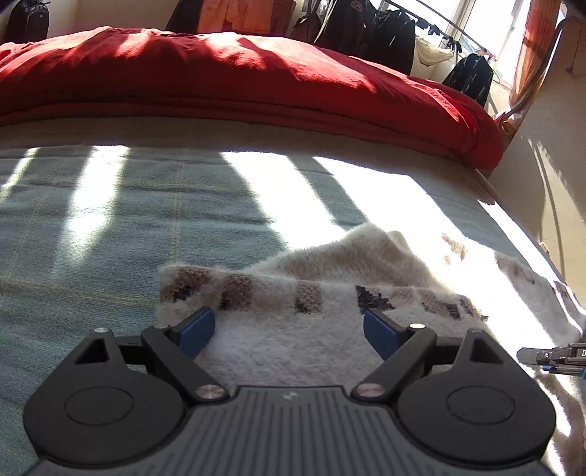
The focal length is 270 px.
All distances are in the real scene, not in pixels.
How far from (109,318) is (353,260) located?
0.200 metres

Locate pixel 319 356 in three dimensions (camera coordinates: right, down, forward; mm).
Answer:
(18, 67, 157)

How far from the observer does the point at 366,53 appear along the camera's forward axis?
158.0 centimetres

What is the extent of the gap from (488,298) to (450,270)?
2.54 inches

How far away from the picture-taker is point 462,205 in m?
0.458

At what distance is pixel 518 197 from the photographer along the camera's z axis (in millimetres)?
1316

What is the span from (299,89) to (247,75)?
0.316 ft

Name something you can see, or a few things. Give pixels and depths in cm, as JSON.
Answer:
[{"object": "fuzzy cream sweater", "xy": [293, 341], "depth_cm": 15.9}, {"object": "red duvet", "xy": [237, 81], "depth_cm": 39.8}, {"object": "grey-green bed cover", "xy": [109, 227], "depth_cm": 20.8}]

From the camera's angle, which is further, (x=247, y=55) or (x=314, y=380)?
(x=247, y=55)

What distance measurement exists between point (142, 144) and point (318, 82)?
0.322 metres

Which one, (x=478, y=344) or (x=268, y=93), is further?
(x=268, y=93)

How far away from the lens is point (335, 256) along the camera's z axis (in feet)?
0.760

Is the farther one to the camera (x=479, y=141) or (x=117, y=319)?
(x=479, y=141)

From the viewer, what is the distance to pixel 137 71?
0.335 metres

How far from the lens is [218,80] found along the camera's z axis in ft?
1.270

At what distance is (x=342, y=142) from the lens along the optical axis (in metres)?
0.477

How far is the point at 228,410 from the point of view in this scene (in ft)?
0.175

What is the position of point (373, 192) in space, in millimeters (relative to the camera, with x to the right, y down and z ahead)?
(119, -77, 370)
